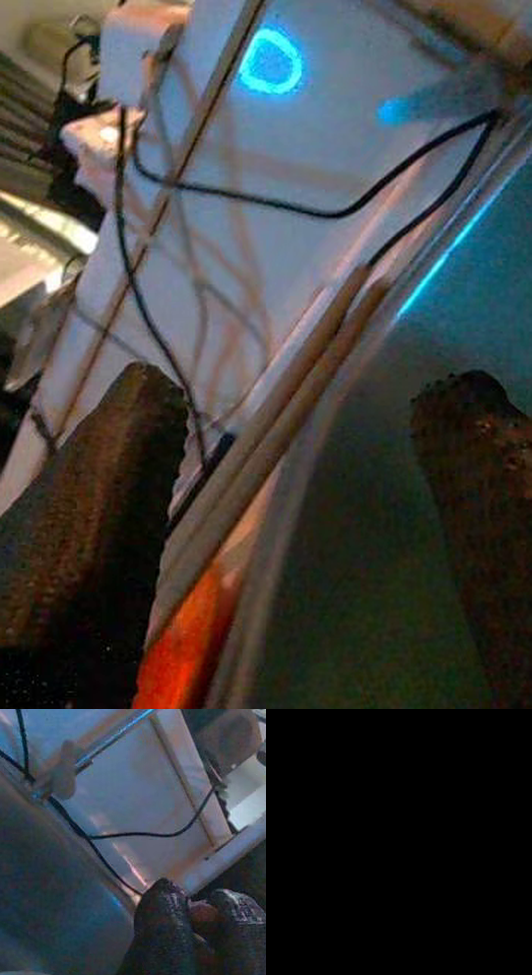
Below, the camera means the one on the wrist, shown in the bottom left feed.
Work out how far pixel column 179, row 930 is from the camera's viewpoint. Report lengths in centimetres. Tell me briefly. In this image, the depth of pixel column 179, row 930 is roughly 7.3cm.
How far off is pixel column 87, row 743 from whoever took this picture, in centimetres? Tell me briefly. Relative to the camera, pixel column 87, row 743 sits at a depth of 59.6cm.
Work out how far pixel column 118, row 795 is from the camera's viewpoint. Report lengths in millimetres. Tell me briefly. From the lens, pixel column 118, row 795 is about 681mm away.
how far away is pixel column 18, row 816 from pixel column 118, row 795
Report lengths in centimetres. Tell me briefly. Pixel column 18, row 816 lies at a distance from pixel column 118, row 795 of about 21.2cm.
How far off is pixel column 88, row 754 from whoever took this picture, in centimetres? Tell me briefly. The depth of pixel column 88, row 754 is 55.6cm.
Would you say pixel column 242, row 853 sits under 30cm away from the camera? no
